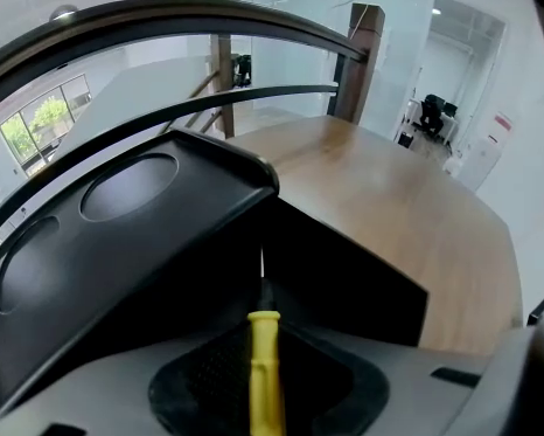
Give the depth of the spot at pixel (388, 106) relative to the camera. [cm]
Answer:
208.8
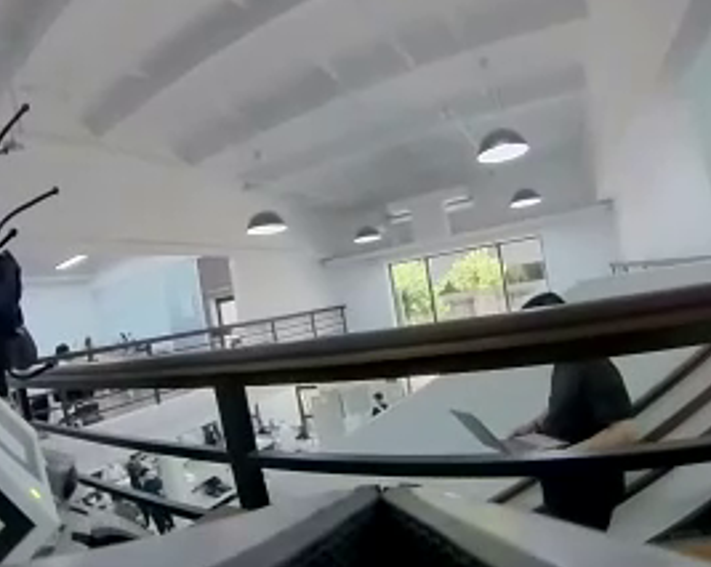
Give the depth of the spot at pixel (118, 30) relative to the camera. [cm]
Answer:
305.1
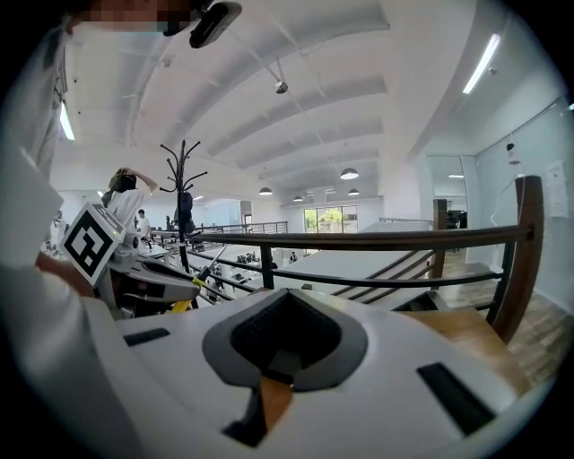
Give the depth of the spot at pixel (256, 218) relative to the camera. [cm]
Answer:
555.1
